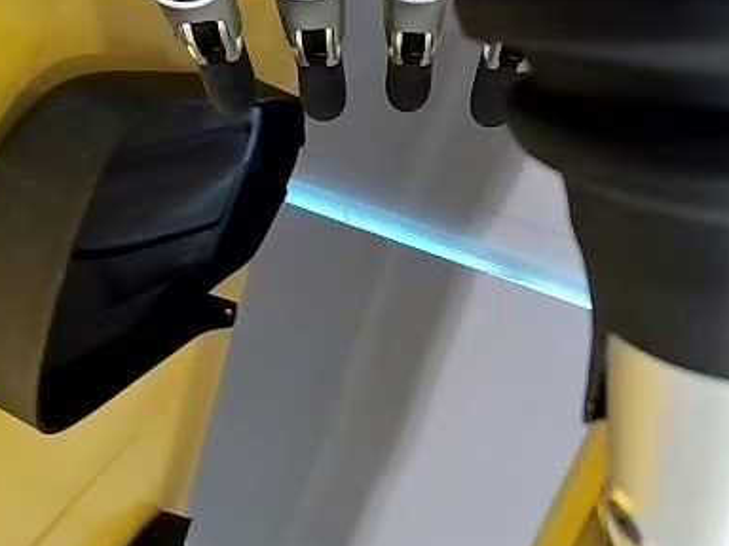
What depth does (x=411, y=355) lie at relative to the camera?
78.4 cm

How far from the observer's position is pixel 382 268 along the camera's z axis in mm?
737

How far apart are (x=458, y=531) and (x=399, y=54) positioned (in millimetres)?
826

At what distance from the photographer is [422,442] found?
2.714ft

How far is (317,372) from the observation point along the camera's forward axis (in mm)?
806

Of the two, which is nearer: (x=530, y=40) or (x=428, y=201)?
(x=530, y=40)

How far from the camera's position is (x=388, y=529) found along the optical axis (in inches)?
34.43

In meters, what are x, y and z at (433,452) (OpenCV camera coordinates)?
(0.094, 0.244, 0.831)

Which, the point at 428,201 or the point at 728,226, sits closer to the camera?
the point at 728,226

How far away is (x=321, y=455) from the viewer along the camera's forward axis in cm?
84.9

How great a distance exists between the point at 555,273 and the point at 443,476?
33.3 cm

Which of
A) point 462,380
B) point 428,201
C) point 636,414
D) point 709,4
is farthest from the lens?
point 462,380

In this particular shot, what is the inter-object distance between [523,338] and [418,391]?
15.5cm

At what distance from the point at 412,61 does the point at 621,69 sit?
0.124 metres

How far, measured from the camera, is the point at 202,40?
13.4 cm

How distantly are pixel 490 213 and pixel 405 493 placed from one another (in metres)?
0.425

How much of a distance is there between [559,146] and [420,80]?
0.414ft

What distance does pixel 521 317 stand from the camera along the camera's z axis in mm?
747

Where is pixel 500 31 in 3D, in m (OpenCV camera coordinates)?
(0.014, -0.025, 0.060)

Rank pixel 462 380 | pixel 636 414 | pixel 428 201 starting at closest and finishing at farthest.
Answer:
pixel 636 414, pixel 428 201, pixel 462 380

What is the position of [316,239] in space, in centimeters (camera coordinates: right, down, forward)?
(-6.0, -4.2, 72.5)

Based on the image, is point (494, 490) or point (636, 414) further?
point (494, 490)

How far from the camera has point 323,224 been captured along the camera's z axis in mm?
714
